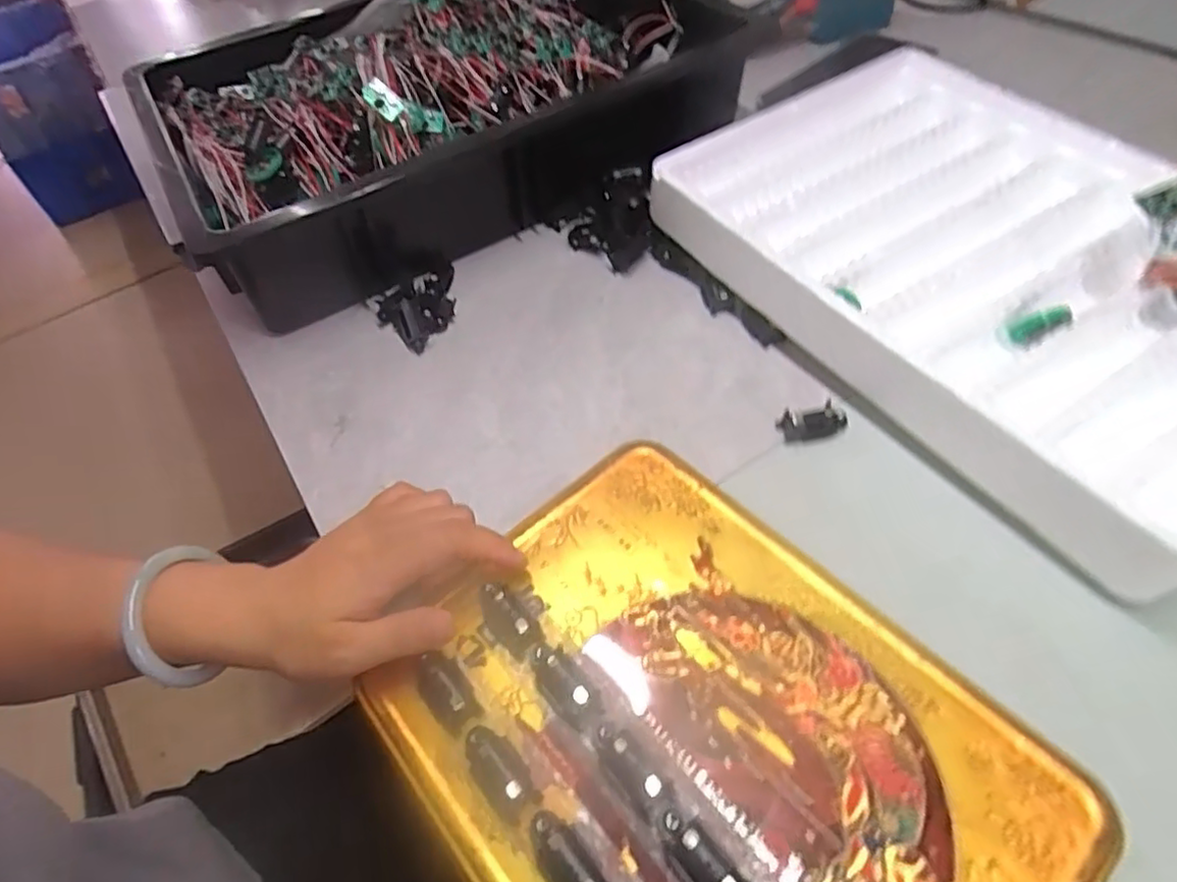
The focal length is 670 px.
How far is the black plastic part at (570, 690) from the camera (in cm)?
27.6
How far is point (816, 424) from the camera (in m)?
0.36
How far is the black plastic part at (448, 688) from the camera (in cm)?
27.7
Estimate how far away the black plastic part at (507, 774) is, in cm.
25.8
